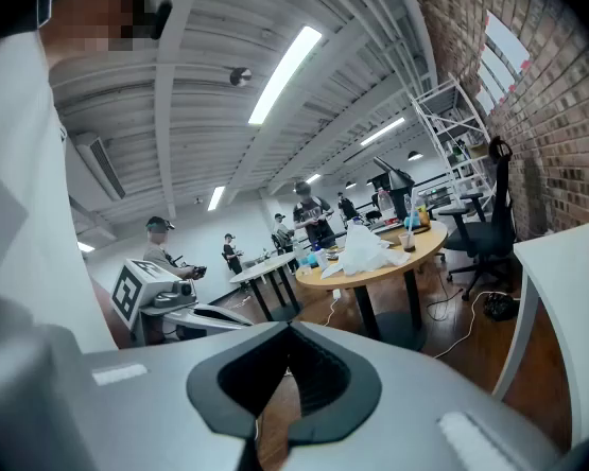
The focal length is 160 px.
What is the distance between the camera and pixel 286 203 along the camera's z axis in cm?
528.2

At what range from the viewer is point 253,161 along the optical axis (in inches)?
127.71

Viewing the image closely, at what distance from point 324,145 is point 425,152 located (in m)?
3.323

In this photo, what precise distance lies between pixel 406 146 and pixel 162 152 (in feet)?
20.145

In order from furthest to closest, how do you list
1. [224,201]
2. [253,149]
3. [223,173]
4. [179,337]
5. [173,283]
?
[224,201]
[223,173]
[253,149]
[173,283]
[179,337]

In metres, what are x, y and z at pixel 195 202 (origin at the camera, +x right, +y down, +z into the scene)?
(-2.797, -0.979, 4.054)

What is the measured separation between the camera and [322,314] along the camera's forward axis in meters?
1.710

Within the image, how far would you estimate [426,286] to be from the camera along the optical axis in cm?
131.8

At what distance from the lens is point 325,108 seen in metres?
2.775

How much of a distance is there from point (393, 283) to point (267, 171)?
4335 mm

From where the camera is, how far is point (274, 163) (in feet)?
14.194

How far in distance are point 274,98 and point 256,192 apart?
3.980 meters

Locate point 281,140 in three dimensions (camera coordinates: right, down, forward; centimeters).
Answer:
(-28.4, -221.7, 342.1)

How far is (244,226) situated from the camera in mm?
4753

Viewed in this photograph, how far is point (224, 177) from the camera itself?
3.813 meters

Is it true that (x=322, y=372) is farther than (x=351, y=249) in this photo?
No

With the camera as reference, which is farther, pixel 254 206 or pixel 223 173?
pixel 254 206

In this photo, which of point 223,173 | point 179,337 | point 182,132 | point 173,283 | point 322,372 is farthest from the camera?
point 223,173

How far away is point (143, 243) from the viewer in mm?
3141

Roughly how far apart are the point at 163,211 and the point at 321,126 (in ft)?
15.202

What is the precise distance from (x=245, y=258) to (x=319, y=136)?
12.457 ft

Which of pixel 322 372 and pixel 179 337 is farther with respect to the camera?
pixel 179 337

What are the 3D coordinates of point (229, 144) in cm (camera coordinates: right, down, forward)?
(-125.8, -180.2, 278.4)
